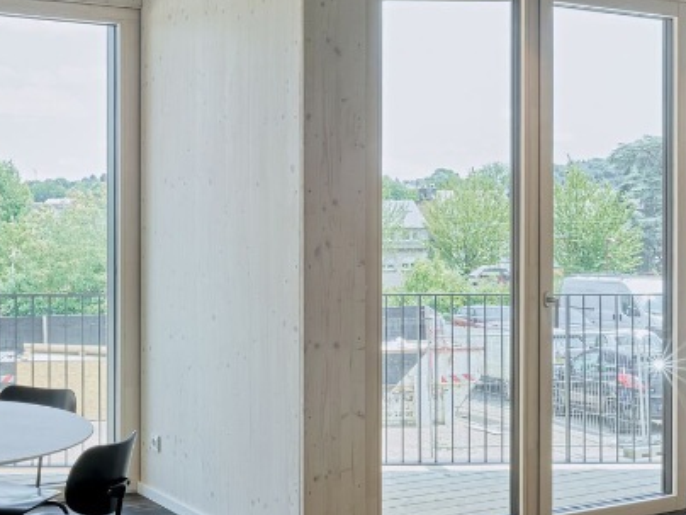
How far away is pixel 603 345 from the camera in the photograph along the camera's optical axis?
18.4 ft

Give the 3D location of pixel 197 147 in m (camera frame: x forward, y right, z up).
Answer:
(5.25, -0.70, 0.53)

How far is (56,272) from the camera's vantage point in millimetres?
5526

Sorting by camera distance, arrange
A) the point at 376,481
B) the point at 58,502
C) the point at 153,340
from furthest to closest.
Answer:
the point at 153,340
the point at 376,481
the point at 58,502

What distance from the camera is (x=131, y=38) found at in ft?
18.9

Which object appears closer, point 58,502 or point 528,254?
point 58,502

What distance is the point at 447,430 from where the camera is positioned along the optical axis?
5.20 meters

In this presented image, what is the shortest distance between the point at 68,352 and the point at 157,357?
47 centimetres

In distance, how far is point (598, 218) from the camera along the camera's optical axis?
18.4ft

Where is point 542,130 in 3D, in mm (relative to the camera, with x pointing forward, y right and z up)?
(5294, 898, 579)

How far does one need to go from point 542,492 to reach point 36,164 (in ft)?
9.74

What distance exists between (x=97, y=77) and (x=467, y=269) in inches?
86.9

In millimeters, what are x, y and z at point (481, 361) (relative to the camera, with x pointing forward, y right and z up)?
(5198, 629, -488)

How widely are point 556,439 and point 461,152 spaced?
1.45 metres

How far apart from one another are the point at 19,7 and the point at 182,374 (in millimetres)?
2024

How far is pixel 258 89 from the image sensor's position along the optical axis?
4777mm

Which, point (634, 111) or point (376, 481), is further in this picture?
point (634, 111)

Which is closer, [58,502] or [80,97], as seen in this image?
[58,502]

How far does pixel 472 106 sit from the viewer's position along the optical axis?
16.9 feet

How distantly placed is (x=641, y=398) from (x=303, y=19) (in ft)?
8.76

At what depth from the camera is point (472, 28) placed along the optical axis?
517 cm

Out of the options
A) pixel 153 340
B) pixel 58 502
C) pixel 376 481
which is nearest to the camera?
pixel 58 502

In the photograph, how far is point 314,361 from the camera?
4.49m
